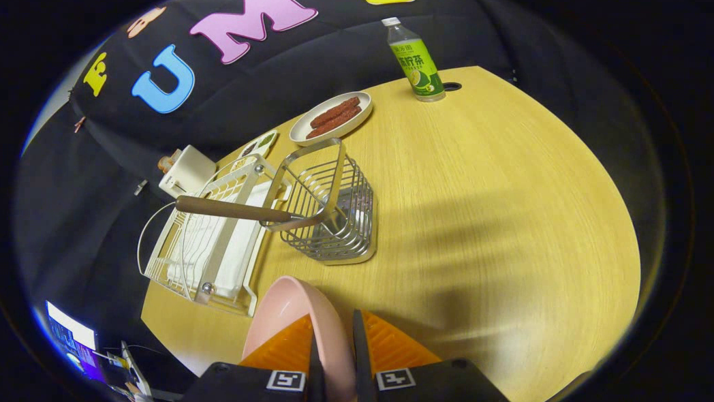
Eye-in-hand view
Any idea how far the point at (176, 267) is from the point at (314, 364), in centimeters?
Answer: 54.7 cm
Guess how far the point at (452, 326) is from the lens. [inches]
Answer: 5.8 in
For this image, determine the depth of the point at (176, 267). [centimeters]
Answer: 39.5 cm
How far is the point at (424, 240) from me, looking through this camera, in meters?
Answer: 0.213 m
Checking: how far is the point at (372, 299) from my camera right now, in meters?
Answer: 0.195 m
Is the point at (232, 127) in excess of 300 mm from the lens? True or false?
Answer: True
